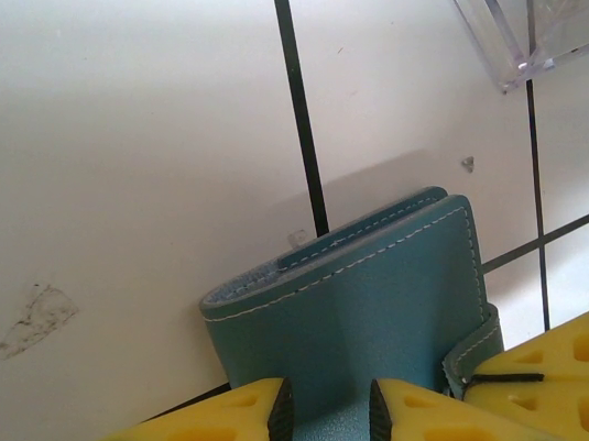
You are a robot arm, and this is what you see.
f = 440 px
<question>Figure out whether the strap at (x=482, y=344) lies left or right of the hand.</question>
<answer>right</answer>
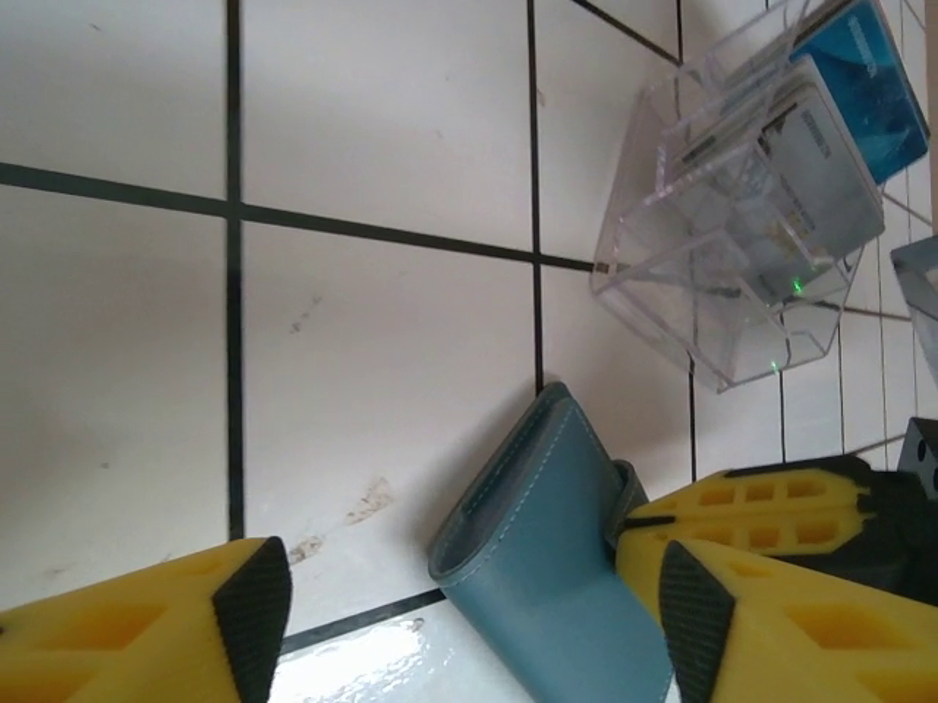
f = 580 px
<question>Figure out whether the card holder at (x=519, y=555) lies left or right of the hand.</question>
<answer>right</answer>
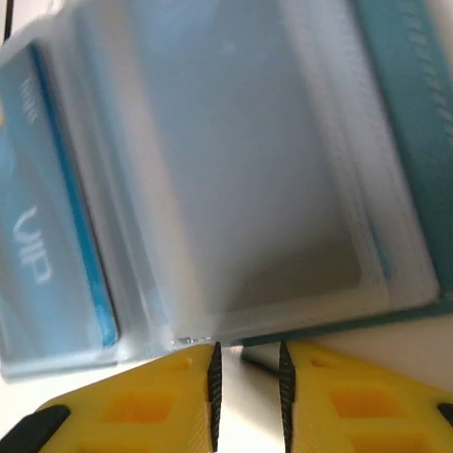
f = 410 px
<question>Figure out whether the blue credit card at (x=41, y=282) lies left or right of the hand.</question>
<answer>left</answer>
